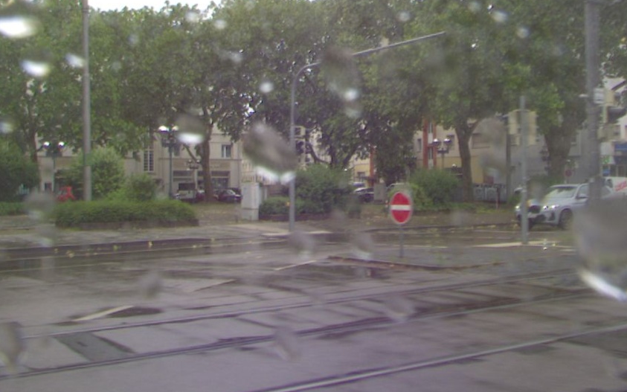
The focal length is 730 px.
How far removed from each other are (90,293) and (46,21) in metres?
47.1

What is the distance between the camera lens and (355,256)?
47.5 feet

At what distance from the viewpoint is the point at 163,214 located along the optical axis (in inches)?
1073

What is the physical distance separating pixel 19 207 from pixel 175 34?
22889 millimetres

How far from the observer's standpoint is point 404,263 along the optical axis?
1313cm

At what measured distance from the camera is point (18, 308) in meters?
8.85

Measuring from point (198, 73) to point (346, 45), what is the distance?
16.9m

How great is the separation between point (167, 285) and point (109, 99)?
4594 centimetres

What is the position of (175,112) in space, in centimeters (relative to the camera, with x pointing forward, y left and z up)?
(7108, 1351, 784)

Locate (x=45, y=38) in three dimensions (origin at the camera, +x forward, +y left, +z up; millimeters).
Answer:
(51703, 19245, 10883)

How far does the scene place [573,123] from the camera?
1782 inches

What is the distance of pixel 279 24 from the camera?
57.6 meters

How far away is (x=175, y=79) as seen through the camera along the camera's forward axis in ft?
186

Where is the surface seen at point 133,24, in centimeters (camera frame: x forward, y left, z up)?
(6079, 1520, 1395)

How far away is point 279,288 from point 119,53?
5299 centimetres

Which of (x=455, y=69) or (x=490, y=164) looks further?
(x=490, y=164)

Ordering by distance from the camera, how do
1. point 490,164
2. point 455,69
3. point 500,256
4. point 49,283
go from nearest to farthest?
1. point 49,283
2. point 500,256
3. point 455,69
4. point 490,164

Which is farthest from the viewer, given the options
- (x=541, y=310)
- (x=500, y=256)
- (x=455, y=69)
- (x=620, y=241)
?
(x=455, y=69)

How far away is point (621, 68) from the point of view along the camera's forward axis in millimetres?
45819

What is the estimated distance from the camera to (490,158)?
73.4 m

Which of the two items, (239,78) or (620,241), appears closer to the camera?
(620,241)

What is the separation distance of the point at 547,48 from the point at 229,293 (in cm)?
3146

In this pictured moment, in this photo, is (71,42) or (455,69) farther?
(71,42)
